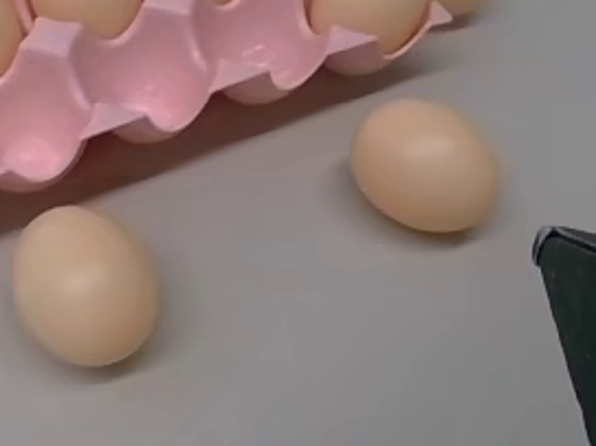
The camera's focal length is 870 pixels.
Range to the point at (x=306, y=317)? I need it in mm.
257 mm
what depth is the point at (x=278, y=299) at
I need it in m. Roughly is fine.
0.26 m
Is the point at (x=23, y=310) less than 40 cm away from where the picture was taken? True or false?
true
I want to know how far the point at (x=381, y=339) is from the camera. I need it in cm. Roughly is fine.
25 cm
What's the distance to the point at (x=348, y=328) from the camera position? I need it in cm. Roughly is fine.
26 cm
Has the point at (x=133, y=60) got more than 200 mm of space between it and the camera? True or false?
true
